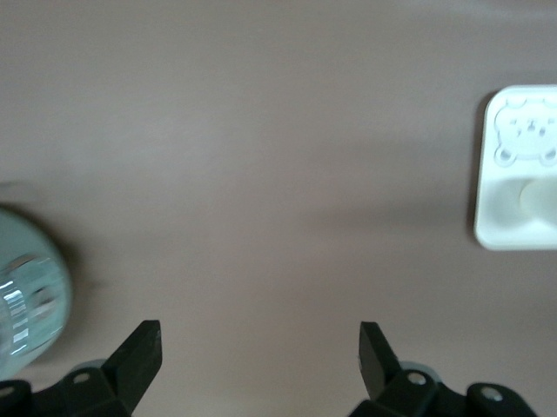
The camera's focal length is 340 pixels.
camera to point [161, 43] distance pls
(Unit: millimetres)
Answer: Roughly 444 mm
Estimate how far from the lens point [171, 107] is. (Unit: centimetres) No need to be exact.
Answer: Roughly 46 cm
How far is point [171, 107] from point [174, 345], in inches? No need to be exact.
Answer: Roughly 14 in
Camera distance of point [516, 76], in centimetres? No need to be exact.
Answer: Roughly 45 cm
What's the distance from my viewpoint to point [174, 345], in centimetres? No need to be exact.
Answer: Roughly 53 cm
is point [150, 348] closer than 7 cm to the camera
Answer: No
